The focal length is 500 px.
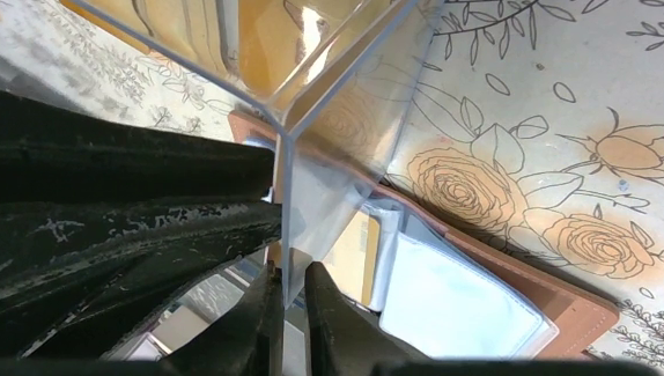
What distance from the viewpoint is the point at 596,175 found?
0.131 m

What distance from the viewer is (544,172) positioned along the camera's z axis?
0.459ft

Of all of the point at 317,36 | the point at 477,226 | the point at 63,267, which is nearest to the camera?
the point at 63,267

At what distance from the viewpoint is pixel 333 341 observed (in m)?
0.084

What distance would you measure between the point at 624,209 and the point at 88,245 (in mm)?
127

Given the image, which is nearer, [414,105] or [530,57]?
[530,57]

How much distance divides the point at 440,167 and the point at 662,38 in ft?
0.241

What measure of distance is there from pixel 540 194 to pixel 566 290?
0.122ft

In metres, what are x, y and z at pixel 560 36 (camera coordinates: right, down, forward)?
(0.048, -0.032, 0.110)

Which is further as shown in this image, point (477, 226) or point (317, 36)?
point (477, 226)

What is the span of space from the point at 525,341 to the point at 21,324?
0.499 ft

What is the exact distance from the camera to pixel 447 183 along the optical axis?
0.167m

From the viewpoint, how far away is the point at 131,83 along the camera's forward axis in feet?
0.844

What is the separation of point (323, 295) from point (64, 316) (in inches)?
2.10

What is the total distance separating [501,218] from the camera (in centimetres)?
16.4

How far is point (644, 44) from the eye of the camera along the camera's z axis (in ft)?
0.332

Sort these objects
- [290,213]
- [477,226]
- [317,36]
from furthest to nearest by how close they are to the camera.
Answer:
[477,226], [317,36], [290,213]

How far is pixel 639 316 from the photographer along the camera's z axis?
0.159 m

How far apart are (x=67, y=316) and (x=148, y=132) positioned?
40 millimetres

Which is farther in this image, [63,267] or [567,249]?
[567,249]

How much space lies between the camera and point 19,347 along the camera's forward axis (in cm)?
9.4

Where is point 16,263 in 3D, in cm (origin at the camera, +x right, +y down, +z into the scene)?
(-4.7, 1.1, 7.1)

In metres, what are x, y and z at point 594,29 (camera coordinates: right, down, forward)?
(0.052, -0.032, 0.105)
